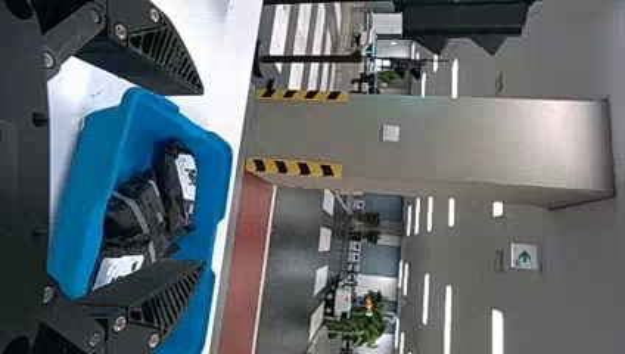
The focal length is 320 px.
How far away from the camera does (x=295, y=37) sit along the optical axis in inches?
154.41

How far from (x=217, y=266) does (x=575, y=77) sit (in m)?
3.33

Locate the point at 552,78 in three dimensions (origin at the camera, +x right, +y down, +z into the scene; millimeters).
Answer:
(2282, -941, 3086)

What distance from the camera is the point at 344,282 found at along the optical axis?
1044.6cm

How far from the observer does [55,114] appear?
0.999ft

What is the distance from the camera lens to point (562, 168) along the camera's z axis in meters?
2.25

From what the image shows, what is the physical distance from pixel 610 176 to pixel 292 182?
2407mm

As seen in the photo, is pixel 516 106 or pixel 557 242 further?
pixel 557 242

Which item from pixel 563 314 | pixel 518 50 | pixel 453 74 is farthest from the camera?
pixel 453 74

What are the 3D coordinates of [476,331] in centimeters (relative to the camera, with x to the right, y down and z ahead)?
(232.5, 227.2, 463.2)

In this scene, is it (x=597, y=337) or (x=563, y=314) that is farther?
(x=563, y=314)

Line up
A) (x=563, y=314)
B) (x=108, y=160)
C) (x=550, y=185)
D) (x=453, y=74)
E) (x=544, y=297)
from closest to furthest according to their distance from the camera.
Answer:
(x=108, y=160), (x=550, y=185), (x=563, y=314), (x=544, y=297), (x=453, y=74)

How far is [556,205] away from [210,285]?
10.355 feet

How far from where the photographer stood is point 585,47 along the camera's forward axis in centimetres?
263.6

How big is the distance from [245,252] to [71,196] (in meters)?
2.65

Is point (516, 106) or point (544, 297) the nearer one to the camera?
point (516, 106)

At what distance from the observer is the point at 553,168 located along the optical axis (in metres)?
2.26

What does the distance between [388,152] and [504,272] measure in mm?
2543

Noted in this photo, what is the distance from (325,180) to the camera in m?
2.82

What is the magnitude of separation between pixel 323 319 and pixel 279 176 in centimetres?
707.0

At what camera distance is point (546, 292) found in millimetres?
2938

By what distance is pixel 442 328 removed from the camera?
643.2cm

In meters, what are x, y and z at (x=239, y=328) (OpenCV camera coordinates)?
(-0.691, 1.354, 2.823)
